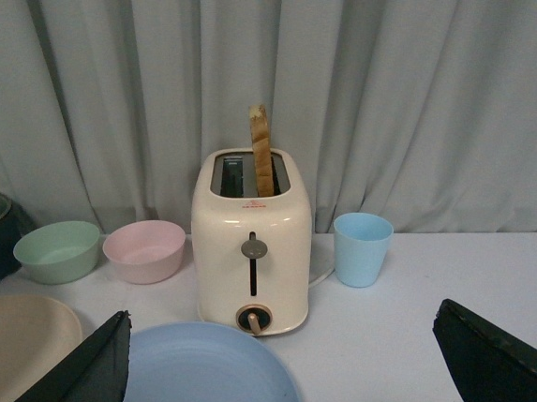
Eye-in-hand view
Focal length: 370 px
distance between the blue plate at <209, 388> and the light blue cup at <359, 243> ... 24.8 cm
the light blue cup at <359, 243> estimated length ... 10.2 cm
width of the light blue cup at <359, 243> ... 6.5 cm
